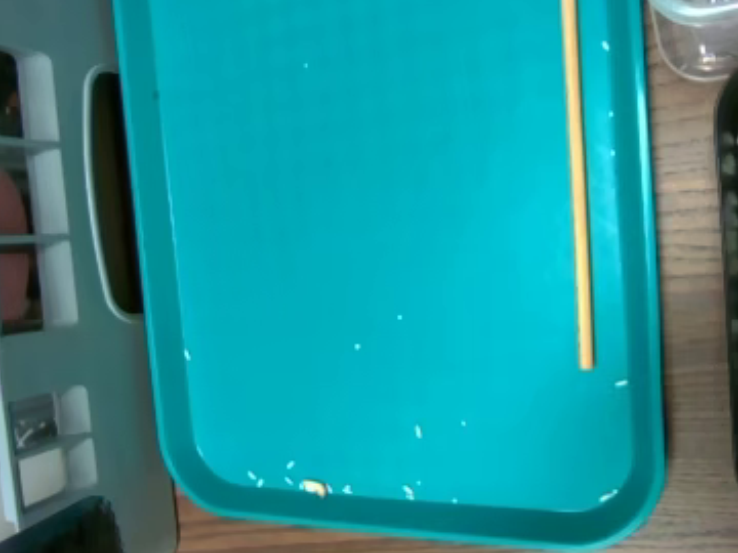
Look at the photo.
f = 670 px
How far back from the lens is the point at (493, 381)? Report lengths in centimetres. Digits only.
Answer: 33.6
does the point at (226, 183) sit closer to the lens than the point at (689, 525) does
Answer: No
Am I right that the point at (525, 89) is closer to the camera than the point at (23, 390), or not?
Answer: Yes
